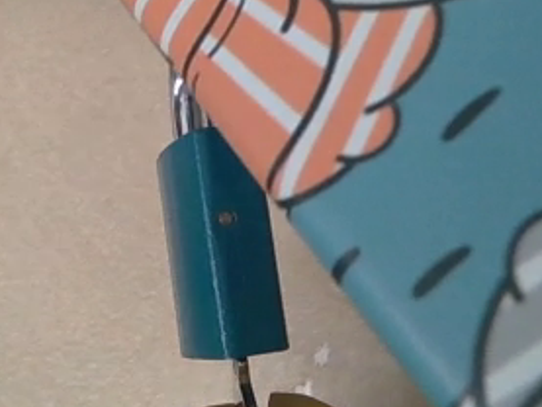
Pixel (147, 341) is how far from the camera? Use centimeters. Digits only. 13.9
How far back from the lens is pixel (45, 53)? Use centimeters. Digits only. 17.0
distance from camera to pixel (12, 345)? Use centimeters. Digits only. 15.7
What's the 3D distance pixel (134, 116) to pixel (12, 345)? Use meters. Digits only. 0.053
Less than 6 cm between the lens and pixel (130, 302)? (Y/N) N
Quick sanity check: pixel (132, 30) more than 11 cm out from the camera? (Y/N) Y
